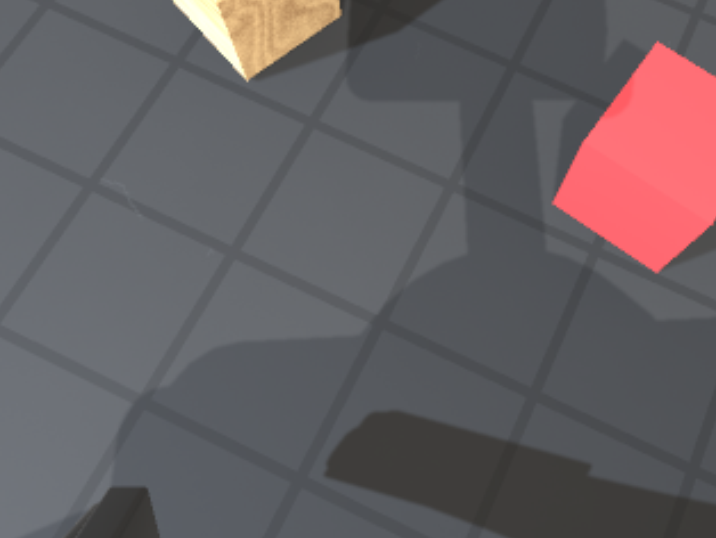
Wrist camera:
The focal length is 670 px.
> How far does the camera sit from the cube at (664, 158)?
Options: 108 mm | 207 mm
108 mm
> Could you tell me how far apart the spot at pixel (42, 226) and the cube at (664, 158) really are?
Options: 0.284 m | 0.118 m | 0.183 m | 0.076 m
0.118 m
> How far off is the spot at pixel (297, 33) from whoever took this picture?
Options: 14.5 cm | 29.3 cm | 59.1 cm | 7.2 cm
14.5 cm
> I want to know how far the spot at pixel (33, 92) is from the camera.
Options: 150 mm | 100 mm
150 mm
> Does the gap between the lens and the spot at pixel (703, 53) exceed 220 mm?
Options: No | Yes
No
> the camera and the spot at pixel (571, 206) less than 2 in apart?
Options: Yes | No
No
